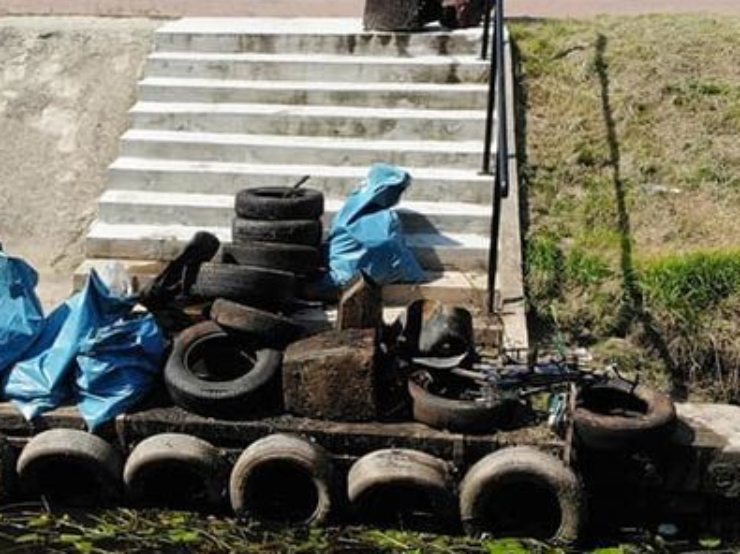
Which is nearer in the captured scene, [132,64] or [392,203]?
[392,203]

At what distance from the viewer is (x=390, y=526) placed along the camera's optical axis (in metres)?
7.37

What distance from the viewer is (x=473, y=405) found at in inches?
288

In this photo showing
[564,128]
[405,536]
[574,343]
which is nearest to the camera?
[405,536]

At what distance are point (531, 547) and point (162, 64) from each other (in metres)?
5.78

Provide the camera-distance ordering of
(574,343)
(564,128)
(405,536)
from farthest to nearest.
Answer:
1. (564,128)
2. (574,343)
3. (405,536)

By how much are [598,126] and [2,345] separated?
16.7ft

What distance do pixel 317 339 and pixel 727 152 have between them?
4.10 metres

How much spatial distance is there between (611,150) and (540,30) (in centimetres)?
215

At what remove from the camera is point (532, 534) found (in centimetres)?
729

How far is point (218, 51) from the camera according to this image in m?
11.2

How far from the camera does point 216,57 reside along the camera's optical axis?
11.1 m

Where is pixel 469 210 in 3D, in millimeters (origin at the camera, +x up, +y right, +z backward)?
(471, 700, -9508)

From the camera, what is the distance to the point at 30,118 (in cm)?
1067

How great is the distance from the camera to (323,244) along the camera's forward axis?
8913mm

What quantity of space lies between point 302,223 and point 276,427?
1676 mm

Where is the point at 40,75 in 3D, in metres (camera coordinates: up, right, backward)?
(1.72, -2.82, -11.09)

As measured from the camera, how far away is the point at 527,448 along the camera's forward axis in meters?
7.16

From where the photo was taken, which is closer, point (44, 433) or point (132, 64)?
point (44, 433)

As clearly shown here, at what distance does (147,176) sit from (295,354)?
2.98 metres

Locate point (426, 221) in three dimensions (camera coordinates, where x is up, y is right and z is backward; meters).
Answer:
(0.39, 0.39, -9.41)

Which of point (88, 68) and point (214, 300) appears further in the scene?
point (88, 68)

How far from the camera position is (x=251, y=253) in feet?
27.8
